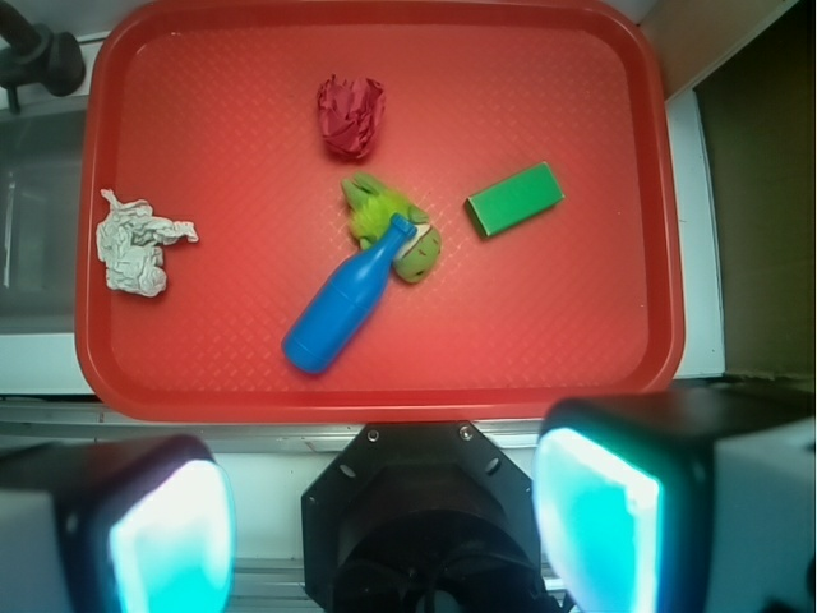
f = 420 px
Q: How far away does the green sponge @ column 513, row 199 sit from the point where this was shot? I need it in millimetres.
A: Estimated at 274 millimetres.
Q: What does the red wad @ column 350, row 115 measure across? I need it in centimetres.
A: Something like 3.8 centimetres.
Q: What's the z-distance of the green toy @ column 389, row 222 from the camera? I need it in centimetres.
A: That's 24.6 centimetres.
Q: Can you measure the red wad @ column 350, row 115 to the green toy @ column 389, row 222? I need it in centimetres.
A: It's about 7.2 centimetres.
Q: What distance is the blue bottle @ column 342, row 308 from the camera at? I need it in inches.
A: I'd estimate 9.7 inches.
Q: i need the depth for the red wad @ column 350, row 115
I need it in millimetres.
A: That's 253 millimetres.
